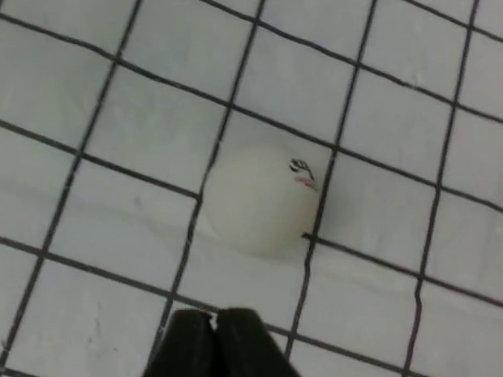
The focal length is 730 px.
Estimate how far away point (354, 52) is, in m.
0.31
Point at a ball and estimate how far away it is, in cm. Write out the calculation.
Pixel: (257, 201)
Edge pixels: (204, 184), (316, 211)
Apparent span = √((316 − 204)² + (211 − 184)²) = 115 px
True span ≈ 4.1 cm
Depth = focal length × true span ÷ apparent span = 730 × 4.1 ÷ 115 = 26.0 cm
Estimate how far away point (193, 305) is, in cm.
26.6
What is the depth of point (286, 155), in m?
0.25
